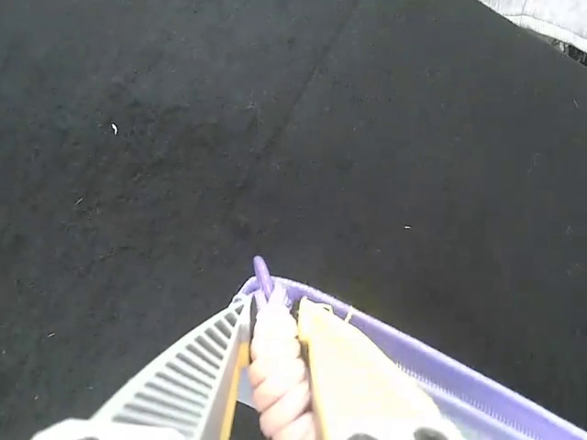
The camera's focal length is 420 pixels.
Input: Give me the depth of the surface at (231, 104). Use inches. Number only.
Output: 11.5
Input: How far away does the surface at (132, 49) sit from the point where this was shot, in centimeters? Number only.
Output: 28.8
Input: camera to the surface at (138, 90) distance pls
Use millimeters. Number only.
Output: 282
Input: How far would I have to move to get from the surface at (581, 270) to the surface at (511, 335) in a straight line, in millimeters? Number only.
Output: 84
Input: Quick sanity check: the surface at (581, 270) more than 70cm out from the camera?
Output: No.
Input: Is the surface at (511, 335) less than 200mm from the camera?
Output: No.
